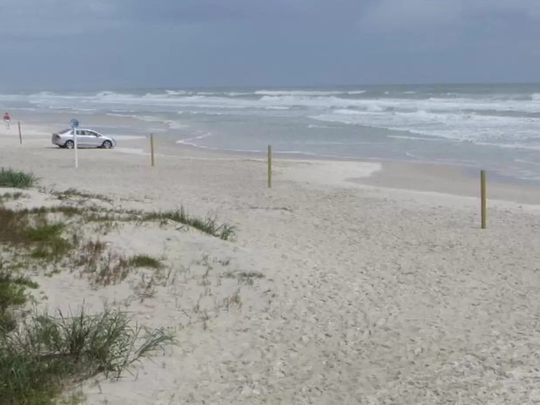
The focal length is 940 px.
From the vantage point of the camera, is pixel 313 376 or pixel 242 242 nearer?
pixel 313 376

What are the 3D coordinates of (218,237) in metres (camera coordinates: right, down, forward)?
(-0.86, 0.61, 16.42)

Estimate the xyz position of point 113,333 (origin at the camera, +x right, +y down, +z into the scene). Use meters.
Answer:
(-1.67, 1.42, 10.49)

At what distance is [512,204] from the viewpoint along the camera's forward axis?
23.1m

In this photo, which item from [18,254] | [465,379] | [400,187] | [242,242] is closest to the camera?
[465,379]

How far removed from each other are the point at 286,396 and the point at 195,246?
5.78 m

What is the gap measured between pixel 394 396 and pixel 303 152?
33.3 meters

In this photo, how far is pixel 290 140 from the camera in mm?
50318

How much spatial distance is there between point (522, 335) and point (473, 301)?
175 centimetres

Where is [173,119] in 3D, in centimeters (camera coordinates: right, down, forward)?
(-735, -641, 7703)

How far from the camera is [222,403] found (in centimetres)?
958

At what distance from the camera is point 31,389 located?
947cm

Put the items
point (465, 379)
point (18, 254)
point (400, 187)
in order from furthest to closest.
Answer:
point (400, 187) → point (18, 254) → point (465, 379)

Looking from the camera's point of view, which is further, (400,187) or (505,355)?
(400,187)

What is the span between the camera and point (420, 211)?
2176 centimetres

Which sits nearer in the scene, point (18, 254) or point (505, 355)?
point (505, 355)

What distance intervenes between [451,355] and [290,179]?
19499 millimetres

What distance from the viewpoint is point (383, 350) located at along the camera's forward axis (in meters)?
10.9

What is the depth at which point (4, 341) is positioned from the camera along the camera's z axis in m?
10.3

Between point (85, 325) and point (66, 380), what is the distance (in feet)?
2.72

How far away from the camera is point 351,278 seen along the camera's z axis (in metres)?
14.5

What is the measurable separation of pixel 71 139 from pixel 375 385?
1477 inches

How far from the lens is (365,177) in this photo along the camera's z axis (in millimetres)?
31273
